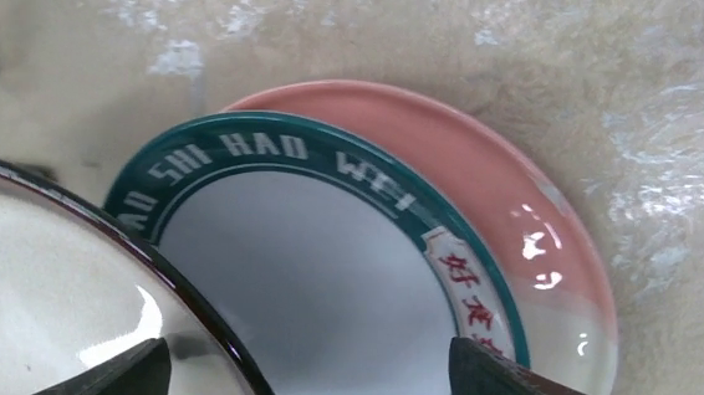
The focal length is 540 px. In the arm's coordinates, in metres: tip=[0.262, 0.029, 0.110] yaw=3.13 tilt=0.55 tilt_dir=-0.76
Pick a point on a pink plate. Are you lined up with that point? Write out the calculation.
Pink plate: at (514, 206)
Where the gripper would land: (384, 243)
Gap right in the picture: about 0.045 m
Gap up in the picture: about 0.021 m
Picture right, in the arm's axes = (cos(yaw), sin(yaw)) = (cos(3.13), sin(3.13)) = (-1.000, 0.012)
Picture up, in the arm's axes = (-sin(yaw), cos(yaw)) = (-0.012, -1.000)
Move = gap right * picture right + gap up * picture up = 0.045 * (-1.000, 0.012) + 0.021 * (-0.012, -1.000) = (-0.045, -0.020) m
New position = tip + move = (0.262, 0.029) + (-0.045, -0.020) = (0.217, 0.009) m
Length of the move = sqrt((-0.045)^2 + (-0.020)^2) = 0.049 m
Lined up (within 0.02 m)? 0.049 >= 0.02, so no
